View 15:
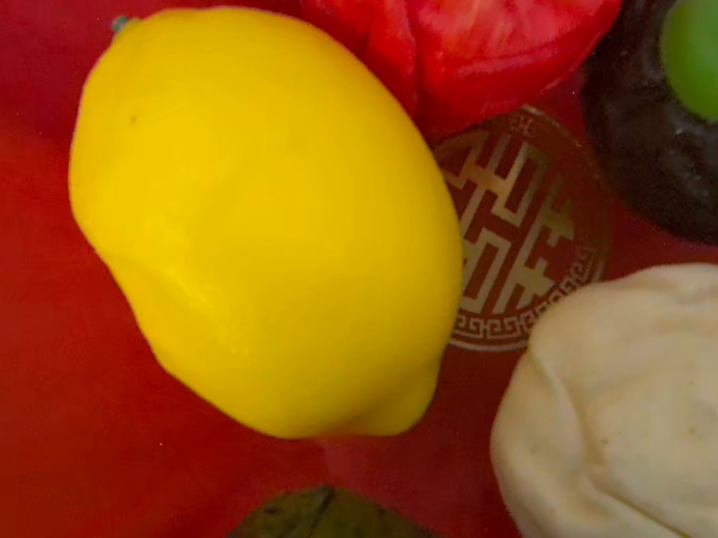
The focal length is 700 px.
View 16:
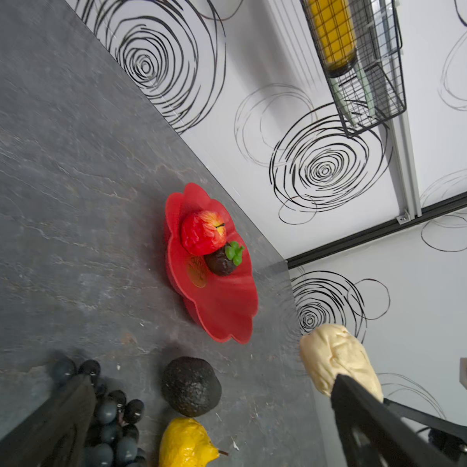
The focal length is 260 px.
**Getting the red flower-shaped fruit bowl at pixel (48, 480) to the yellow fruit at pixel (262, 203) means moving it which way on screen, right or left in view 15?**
right

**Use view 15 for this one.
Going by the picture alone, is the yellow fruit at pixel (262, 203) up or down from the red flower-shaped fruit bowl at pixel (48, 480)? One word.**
up

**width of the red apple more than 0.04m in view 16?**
yes

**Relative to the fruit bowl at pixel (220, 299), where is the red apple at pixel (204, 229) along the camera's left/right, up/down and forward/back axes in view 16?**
left: 0.026m, up: 0.115m, back: 0.062m

